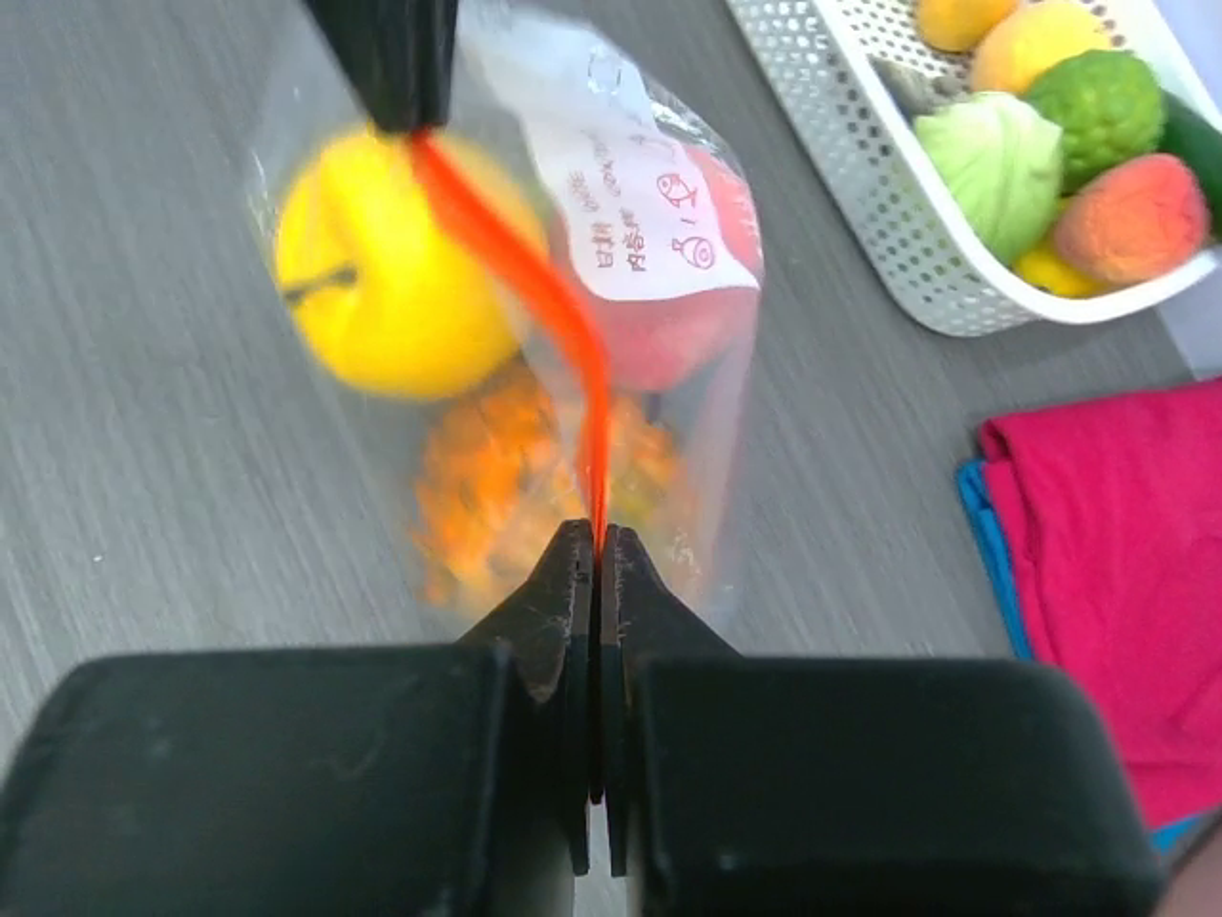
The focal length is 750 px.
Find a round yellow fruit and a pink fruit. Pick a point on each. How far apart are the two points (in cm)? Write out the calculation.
Round yellow fruit: at (396, 306), depth ≈ 20.0 cm
Pink fruit: at (1135, 224), depth ≈ 38.1 cm
Offset in the image plane ≈ 33.6 cm
Depth offset = 38.1 − 20.0 = 18.1 cm
Straight-line distance = √(offset in the image plane² + depth offset²) = √(33.6² + 18.1²) = 38.2 cm
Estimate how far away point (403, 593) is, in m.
0.330
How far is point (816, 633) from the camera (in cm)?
38.1
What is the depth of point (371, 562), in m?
0.329
